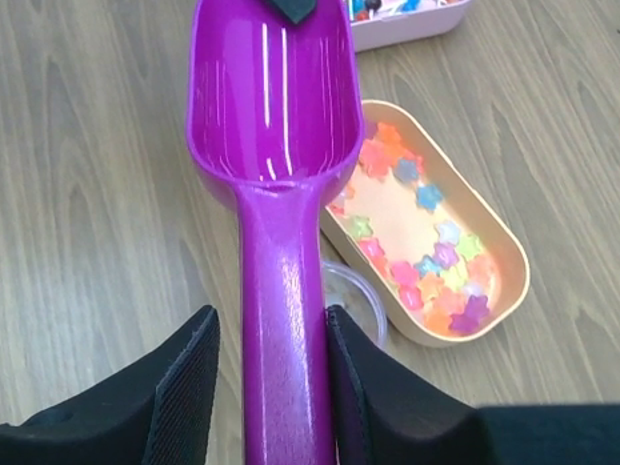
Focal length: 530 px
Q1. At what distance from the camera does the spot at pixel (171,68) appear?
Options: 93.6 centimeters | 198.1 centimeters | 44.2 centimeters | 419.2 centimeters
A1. 44.2 centimeters

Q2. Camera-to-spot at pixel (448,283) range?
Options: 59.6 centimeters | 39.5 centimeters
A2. 39.5 centimeters

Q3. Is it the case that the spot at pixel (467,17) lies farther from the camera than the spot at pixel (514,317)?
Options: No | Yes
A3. Yes

